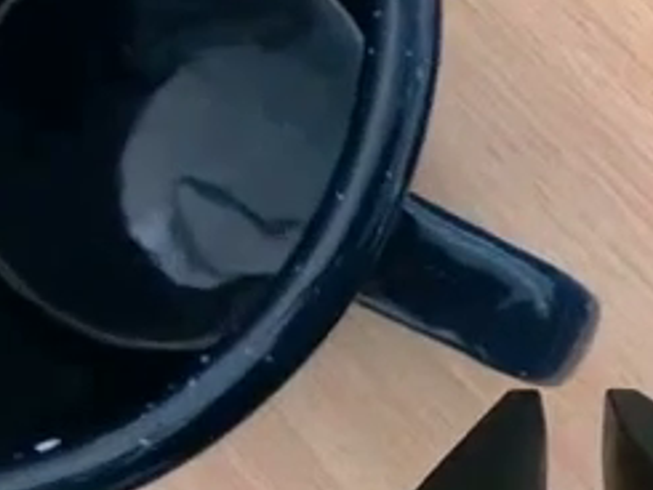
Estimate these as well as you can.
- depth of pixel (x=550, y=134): 0.166 meters.
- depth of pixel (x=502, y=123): 0.168 meters.
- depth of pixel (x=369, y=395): 0.176 meters.
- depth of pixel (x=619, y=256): 0.164 meters.
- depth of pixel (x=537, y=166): 0.167 meters.
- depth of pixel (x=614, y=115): 0.164 meters.
